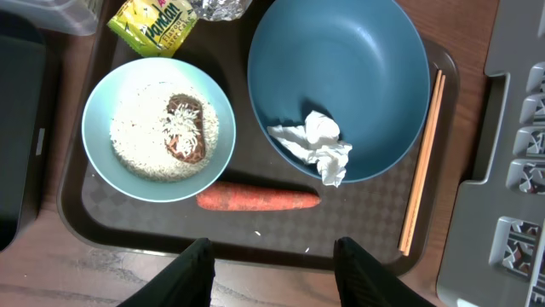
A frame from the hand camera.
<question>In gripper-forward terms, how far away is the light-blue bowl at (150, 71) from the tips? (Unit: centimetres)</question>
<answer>Close to 17.7 cm.</answer>
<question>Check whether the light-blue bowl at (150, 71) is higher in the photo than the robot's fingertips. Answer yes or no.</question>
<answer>Yes.</answer>
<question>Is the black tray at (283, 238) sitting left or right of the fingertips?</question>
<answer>Right.</answer>
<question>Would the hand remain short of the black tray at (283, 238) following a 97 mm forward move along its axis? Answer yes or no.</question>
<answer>yes</answer>
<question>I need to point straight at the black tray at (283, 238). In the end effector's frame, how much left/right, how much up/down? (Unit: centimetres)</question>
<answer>It's 1.0 cm right and 15.1 cm down.</answer>
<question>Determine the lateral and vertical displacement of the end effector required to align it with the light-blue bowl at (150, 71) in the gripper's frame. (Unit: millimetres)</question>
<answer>You'd move 108 mm left and 31 mm up.</answer>
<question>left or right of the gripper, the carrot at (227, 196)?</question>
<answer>Left for the carrot at (227, 196).</answer>
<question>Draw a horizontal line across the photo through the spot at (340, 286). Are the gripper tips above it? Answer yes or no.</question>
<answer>Yes.</answer>
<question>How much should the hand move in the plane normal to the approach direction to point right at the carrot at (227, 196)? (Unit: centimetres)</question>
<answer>It's 4.4 cm left and 8.1 cm down in the gripper's frame.</answer>
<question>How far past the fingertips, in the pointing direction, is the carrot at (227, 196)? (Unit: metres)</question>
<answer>Roughly 0.149 m ahead of the tips.</answer>
